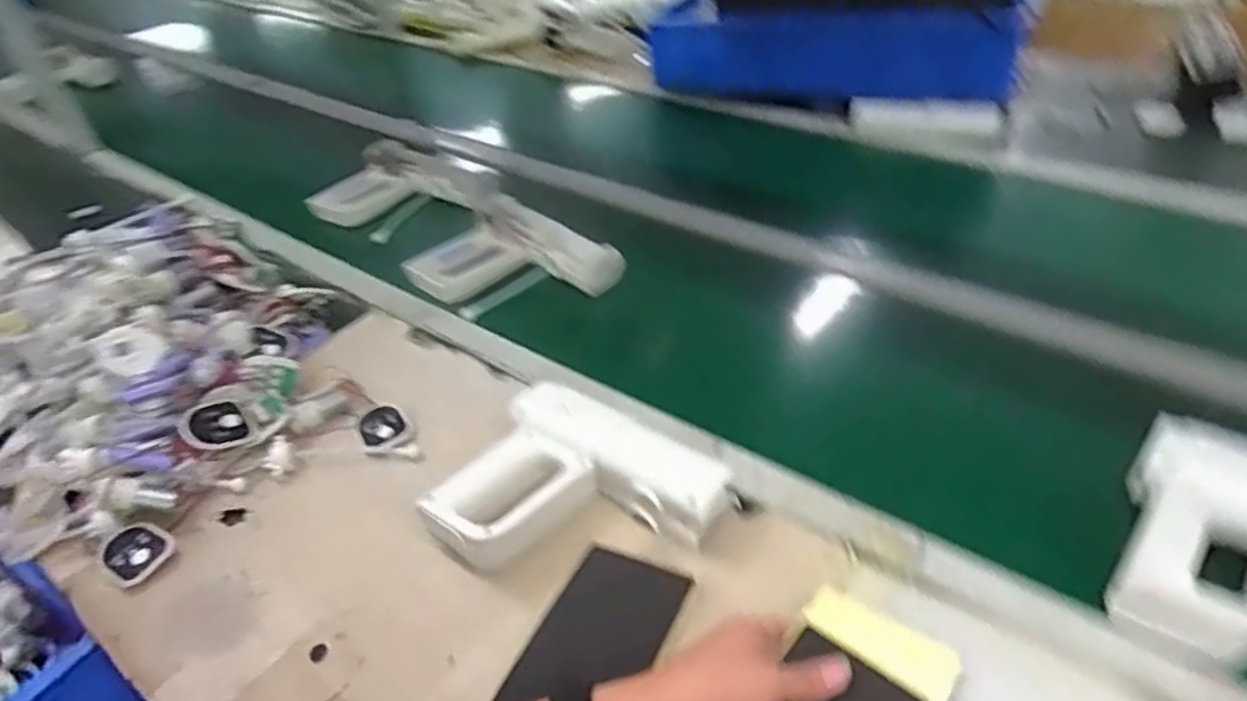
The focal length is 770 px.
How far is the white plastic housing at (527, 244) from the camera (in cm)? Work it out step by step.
Opposite edges: (401, 266), (622, 254)
Physical size ≈ 27.4 cm
Apparent size = sqrt((622 - 401)^2 + (266 - 254)^2) = 221 px
Depth = focal length * physical size / apparent size = 770 * 27.4 / 221 = 95.5 cm
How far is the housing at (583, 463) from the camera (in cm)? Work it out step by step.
Opposite edges: (418, 511), (732, 472)
Physical size ≈ 26.2 cm
Apparent size = sqrt((732 - 418)^2 + (511 - 472)^2) = 316 px
Depth = focal length * physical size / apparent size = 770 * 26.2 / 316 = 63.8 cm
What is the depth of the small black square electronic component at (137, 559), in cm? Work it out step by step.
Opposite edges: (112, 578), (167, 531)
Physical size ≈ 6.2 cm
Apparent size = sqrt((167 - 112)^2 + (578 - 531)^2) = 72 px
Depth = focal length * physical size / apparent size = 770 * 6.2 / 72 = 66.3 cm
